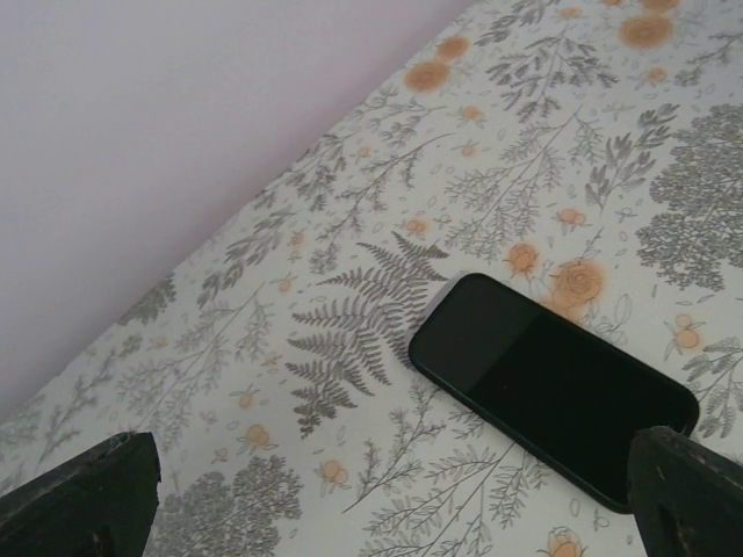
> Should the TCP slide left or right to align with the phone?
right
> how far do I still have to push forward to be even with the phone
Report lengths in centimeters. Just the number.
15.2
